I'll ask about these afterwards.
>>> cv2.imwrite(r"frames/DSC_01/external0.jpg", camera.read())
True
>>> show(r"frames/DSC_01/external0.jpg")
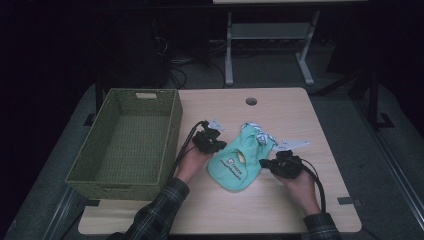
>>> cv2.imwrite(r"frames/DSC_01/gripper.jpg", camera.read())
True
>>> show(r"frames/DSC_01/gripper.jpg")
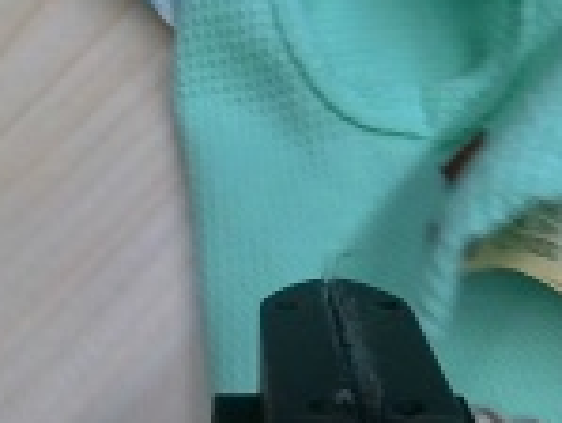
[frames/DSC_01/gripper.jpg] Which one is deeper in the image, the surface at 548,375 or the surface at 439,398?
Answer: The surface at 548,375.
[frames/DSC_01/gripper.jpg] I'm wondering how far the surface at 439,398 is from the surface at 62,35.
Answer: 146 mm.
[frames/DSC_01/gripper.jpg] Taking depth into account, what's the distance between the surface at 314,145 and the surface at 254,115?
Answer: 15 mm.
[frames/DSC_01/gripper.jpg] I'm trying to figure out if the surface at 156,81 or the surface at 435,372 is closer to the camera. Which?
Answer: The surface at 435,372.
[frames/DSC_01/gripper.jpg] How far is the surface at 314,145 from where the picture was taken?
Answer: 184 mm.
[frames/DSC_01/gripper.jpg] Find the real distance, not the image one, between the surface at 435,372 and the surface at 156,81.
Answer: 124 mm.
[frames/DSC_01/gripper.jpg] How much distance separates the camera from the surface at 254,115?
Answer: 187 mm.
